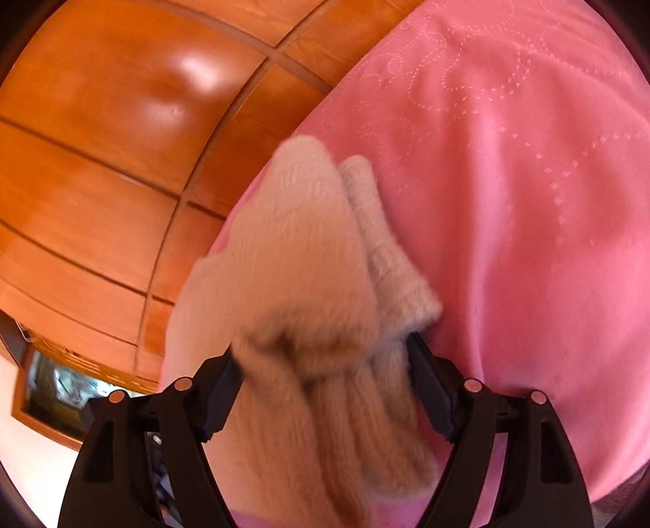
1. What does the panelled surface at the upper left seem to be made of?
Glossy, varnished wood
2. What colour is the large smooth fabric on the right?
The large smooth fabric is pink.
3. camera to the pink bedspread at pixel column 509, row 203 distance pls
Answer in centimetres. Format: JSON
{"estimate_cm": 10.0}
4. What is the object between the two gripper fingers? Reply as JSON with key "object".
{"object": "folded knit garment"}
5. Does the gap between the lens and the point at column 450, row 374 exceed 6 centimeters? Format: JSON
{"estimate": true}
